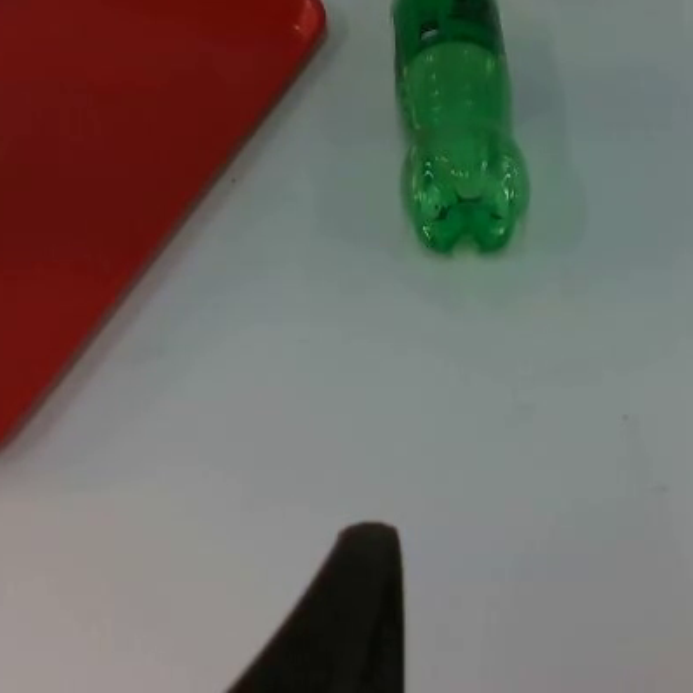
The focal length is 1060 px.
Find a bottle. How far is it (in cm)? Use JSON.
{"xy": [467, 188], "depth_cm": 47.8}
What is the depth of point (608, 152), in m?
0.556
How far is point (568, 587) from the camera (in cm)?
40.0
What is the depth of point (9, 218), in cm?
53.9
